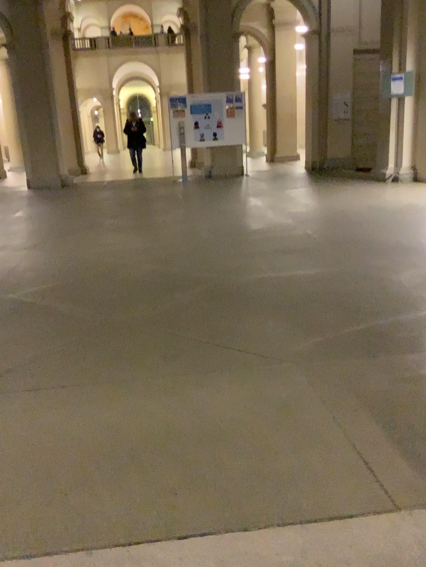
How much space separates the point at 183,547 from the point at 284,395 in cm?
91

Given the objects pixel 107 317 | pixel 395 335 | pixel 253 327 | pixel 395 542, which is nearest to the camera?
pixel 395 542

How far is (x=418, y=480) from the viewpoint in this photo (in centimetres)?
161

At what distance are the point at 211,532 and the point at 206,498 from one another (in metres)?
0.14

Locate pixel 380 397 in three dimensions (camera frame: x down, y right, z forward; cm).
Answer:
(44, 64, 210)

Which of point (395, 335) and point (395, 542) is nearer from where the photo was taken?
point (395, 542)

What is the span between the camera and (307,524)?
1.45m

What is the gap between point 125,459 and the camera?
5.84 feet

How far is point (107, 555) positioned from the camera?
1.36 meters

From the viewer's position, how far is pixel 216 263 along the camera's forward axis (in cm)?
439

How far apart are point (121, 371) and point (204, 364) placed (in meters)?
0.38

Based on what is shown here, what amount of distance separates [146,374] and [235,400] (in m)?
0.47

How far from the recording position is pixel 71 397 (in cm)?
223

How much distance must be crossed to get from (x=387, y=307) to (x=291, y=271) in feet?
3.37

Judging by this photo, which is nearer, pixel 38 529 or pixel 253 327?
pixel 38 529

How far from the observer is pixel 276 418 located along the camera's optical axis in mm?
2000

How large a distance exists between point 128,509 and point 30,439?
0.57 meters

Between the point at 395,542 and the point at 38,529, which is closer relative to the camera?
the point at 395,542

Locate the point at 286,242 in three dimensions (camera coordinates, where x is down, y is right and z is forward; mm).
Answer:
(-371, 670, 5012)

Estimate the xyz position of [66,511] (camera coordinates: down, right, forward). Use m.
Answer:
(0.65, -0.41, 1.53)

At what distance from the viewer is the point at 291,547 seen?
137cm

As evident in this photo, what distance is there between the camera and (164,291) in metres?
3.69

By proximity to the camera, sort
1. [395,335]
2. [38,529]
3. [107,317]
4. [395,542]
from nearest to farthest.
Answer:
1. [395,542]
2. [38,529]
3. [395,335]
4. [107,317]
